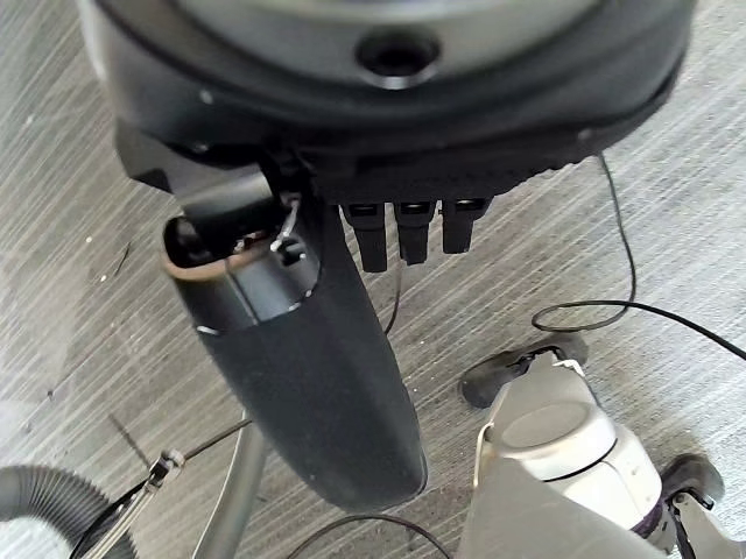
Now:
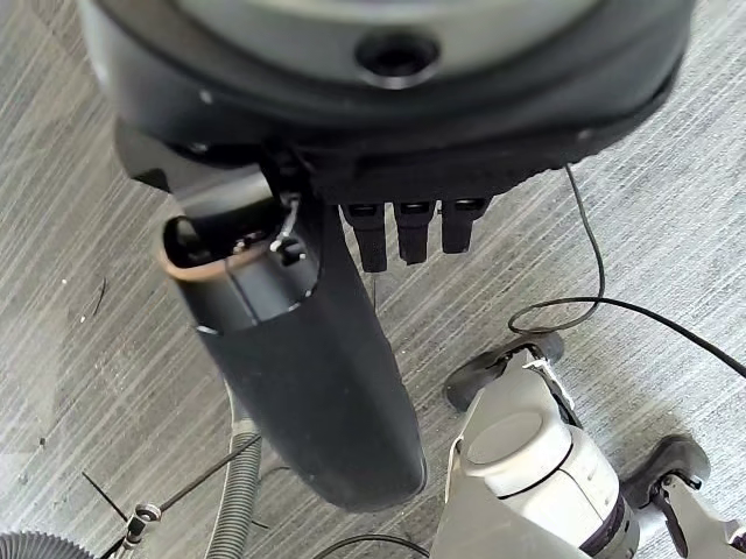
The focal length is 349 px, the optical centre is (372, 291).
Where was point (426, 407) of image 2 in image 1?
[438, 399]
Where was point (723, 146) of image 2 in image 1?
out of view
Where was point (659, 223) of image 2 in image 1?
[696, 238]
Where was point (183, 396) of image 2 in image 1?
[196, 364]
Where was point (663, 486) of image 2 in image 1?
[675, 503]
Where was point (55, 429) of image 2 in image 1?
[64, 382]
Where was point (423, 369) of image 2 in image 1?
[440, 362]
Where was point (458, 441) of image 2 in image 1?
[487, 428]
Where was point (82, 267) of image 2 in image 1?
[108, 226]
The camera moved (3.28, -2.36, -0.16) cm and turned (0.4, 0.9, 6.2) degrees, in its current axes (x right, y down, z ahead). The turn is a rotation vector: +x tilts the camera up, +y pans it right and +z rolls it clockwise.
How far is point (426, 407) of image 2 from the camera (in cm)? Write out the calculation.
Same point in image 1: (438, 399)
Lens distortion: small
With the camera's turn undone = (438, 399) rotated by (-0.4, -0.9, -6.2) degrees = (444, 394)
Disparity in x = 444 − 426 = 18 px
Pixels from centre = 444 − 372 = 72 px
Depth = (focal length × move right − pixels from centre × move ahead) / disparity = (349 × 3.28 − 72 × (-0.16)) / 18 = (1144.72 − (-11.52)) / 18 = 1156.24 / 18 = 64.2 cm
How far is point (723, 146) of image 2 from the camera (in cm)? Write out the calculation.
Same point in image 1: out of view, so can't triangulate
Depth by eye ≈ 51.6 cm
